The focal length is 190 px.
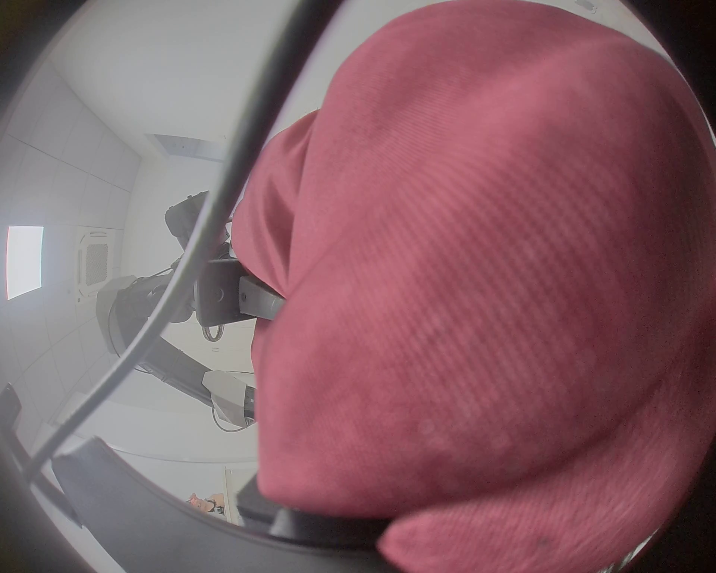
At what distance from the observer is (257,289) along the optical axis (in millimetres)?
116

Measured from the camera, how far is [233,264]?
4.96 inches

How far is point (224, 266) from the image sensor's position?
122 mm

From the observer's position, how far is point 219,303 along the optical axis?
12.3 centimetres

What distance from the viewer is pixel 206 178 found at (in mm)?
2438

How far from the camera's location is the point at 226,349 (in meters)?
2.587

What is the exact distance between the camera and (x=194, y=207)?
15.2 cm

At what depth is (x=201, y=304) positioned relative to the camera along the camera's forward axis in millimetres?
115

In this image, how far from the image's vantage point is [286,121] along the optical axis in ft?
4.136
